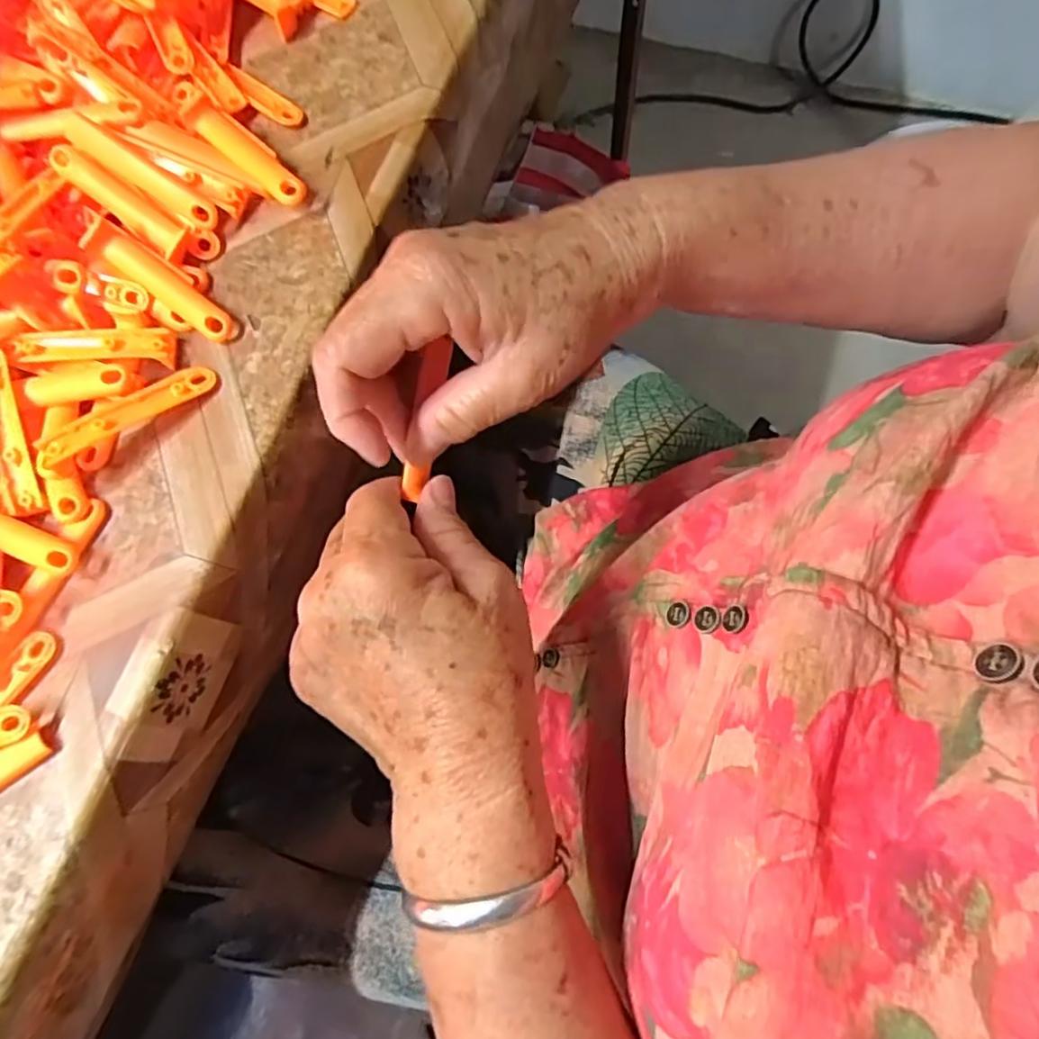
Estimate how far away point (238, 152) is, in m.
0.319
